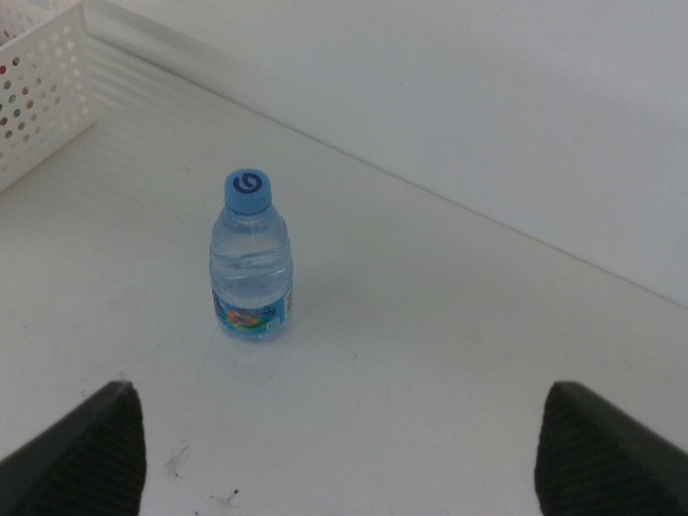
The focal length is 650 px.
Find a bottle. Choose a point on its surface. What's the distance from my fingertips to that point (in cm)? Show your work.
Where the fingertips would meet: pixel (342, 429), depth ≈ 11.9 cm
Bottle: pixel (251, 264), depth ≈ 47.2 cm
Ahead = object depth - fingertip depth = 47.2 - 11.9 = 35.3 cm
Right of the fingertips ≈ -4.7 cm
Down from the fingertips ≈ -2.6 cm
Total distance = sqrt(ahead^2 + right^2 + down^2) = sqrt(35.3^2 + (-4.7)^2 + (-2.6)^2) = 35.7 cm
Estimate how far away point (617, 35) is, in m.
0.464
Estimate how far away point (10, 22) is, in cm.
69.6
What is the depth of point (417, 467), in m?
0.494
